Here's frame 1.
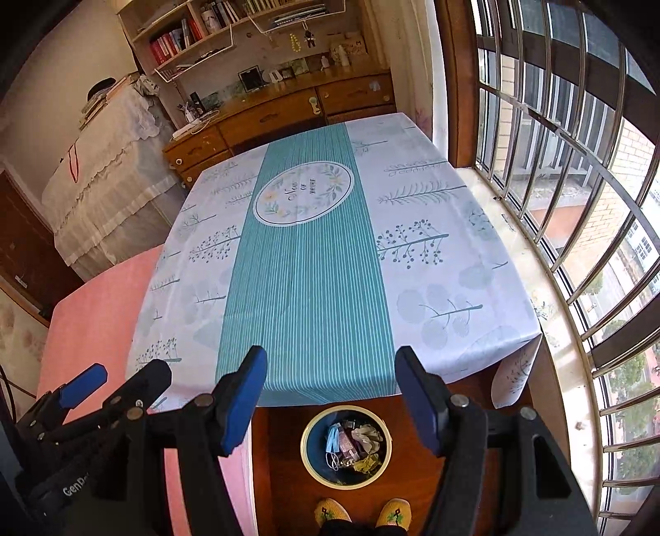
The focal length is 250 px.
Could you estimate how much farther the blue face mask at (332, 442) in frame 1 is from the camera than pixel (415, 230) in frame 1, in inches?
12.2 inches.
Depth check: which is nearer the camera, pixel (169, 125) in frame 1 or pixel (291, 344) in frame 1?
Pixel (291, 344) in frame 1.
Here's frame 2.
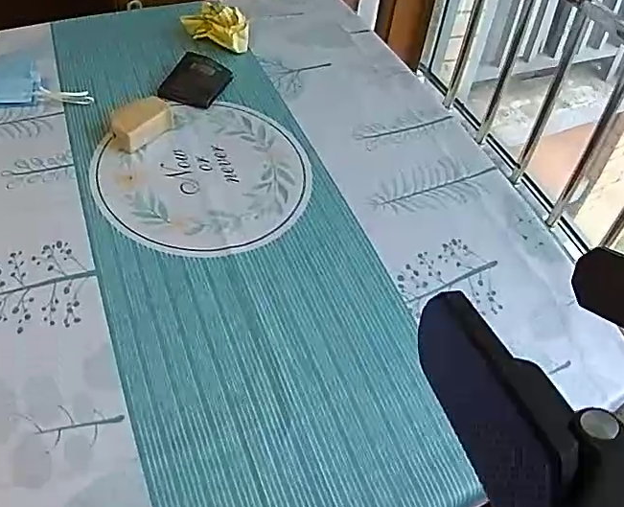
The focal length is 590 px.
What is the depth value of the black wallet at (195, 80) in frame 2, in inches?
23.6 inches.
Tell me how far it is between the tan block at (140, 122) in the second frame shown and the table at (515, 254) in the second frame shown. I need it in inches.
14.9 inches.
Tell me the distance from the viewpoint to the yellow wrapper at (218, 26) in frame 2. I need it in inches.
25.1 inches.
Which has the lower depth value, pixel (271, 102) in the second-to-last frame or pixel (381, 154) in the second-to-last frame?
Pixel (381, 154) in the second-to-last frame.
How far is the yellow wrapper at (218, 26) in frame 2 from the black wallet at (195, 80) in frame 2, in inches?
3.5 inches.
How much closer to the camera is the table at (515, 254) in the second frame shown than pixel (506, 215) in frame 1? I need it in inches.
7.5 inches.
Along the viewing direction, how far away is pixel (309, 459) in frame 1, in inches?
22.1 inches.
